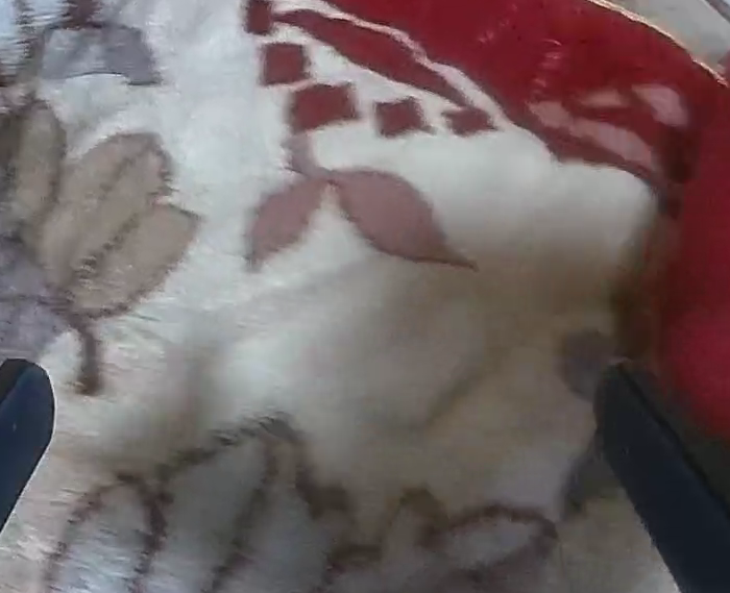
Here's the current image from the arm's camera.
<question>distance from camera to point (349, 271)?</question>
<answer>208 mm</answer>
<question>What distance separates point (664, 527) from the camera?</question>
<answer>88 mm</answer>
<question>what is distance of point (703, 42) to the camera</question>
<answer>295 mm</answer>
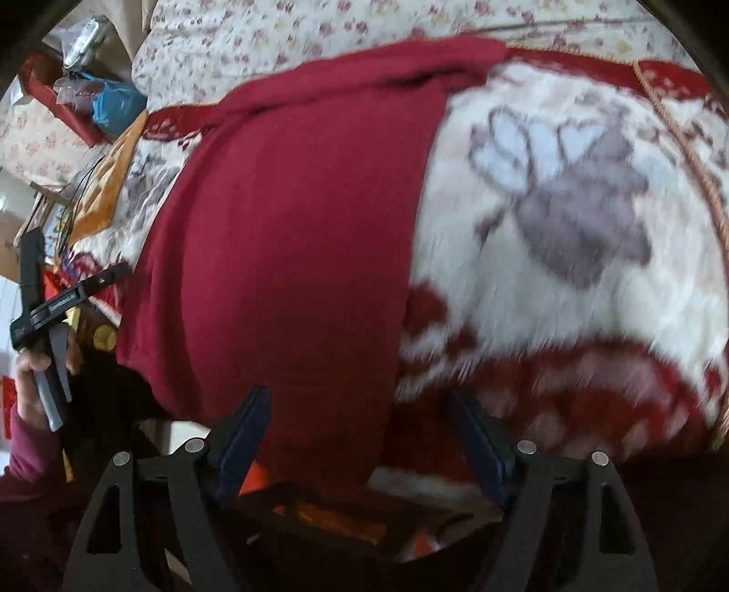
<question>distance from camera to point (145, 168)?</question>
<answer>419 mm</answer>
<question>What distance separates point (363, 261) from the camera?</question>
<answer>143 mm</answer>
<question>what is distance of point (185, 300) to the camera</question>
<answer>199 mm</answer>
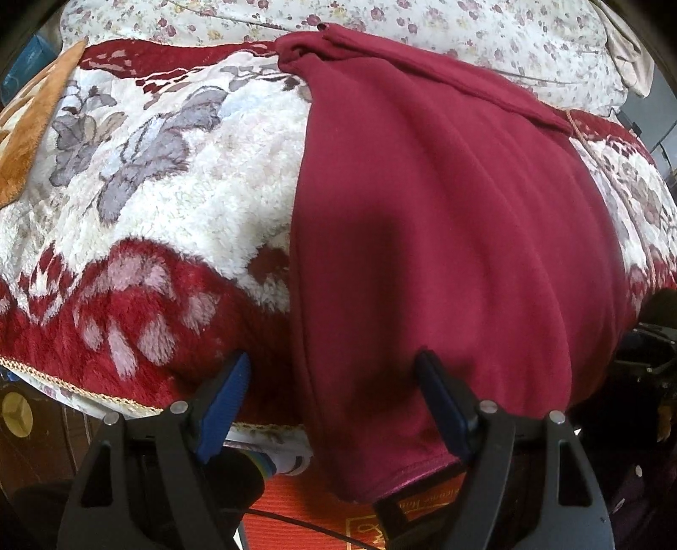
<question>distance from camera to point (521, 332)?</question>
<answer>115 mm</answer>
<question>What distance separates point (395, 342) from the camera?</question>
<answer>107 mm</answer>
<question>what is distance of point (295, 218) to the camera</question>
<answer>120 mm</answer>
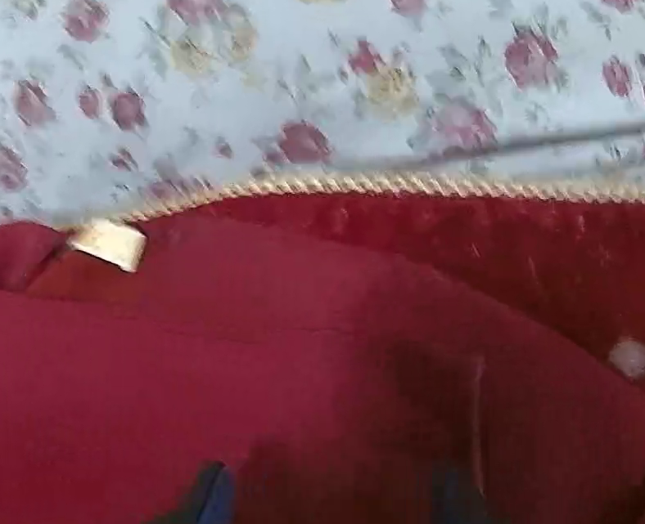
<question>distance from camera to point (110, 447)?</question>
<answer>149 mm</answer>
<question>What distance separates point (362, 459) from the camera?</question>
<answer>138 mm</answer>
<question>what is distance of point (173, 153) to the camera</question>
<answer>253 mm</answer>
